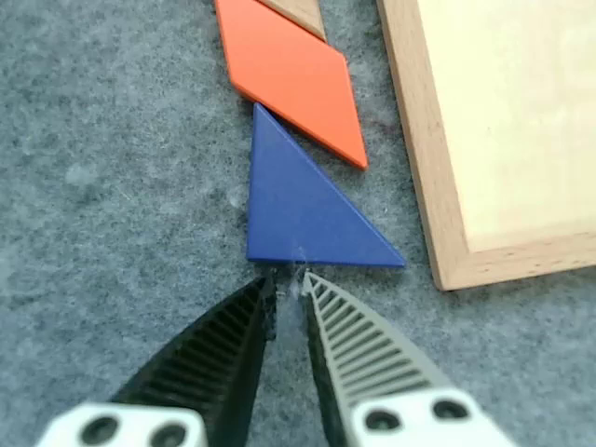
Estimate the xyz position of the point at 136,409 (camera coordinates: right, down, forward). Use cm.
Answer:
(-2.8, 3.2, 7.2)

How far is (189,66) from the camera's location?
13.6 cm

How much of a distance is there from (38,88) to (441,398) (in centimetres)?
14.9

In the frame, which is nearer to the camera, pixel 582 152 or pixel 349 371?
pixel 349 371

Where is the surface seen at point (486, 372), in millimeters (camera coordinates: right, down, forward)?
(56, 45, 127)

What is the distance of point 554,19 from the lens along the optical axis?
0.420ft

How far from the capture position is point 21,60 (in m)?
0.14

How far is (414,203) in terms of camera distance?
0.13m

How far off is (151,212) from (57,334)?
0.161ft

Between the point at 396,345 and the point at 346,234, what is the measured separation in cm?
4.0

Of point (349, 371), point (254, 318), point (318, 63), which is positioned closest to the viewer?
point (349, 371)

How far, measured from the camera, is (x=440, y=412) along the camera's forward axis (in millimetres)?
73

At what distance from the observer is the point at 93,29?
139 millimetres

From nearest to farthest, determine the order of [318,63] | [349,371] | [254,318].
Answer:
[349,371]
[254,318]
[318,63]

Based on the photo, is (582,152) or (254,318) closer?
(254,318)

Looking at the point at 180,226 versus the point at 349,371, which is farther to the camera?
the point at 180,226

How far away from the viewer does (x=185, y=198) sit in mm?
134

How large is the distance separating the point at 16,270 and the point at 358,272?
0.361 ft

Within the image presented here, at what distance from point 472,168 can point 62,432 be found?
0.12 m

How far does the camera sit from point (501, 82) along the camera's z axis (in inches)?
5.05

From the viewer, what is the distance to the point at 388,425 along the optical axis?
71 millimetres

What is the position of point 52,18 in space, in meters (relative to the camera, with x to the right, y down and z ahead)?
(-0.082, -0.068, 0.140)

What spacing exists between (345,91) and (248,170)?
38 millimetres
